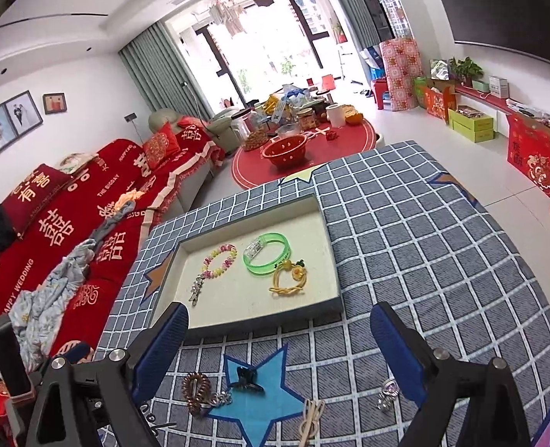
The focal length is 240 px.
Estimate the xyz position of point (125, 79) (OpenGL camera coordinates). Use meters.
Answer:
(-2.133, 2.115, -2.450)

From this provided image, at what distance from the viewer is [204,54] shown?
3.536m

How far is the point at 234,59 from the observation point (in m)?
3.731

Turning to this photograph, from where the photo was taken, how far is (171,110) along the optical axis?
103.30 inches

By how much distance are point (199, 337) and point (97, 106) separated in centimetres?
294.8

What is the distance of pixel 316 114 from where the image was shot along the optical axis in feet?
3.789

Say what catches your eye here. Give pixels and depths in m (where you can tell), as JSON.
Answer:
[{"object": "pink-yellow bead bracelet", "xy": [219, 261]}, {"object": "green bangle", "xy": [267, 252]}, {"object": "shallow cream tray", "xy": [245, 300], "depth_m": 0.317}, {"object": "brown bead bracelet", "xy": [196, 392]}, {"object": "yellow cord charm", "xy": [289, 281]}, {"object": "silver ring", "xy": [386, 394]}]

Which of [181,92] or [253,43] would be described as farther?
[253,43]

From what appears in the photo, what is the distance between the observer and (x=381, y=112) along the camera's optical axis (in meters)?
2.189

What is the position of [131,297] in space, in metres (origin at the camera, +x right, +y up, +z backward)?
(-0.329, -0.162, -0.452)

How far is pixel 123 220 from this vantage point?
1.203 metres

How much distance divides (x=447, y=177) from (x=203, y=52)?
188.02 inches

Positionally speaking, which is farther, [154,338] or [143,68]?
[143,68]

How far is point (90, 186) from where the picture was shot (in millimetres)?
1458

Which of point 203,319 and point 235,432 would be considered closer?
point 235,432

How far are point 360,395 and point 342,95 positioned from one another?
3.930 m

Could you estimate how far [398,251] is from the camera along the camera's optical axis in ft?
0.916

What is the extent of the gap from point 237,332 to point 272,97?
1633mm
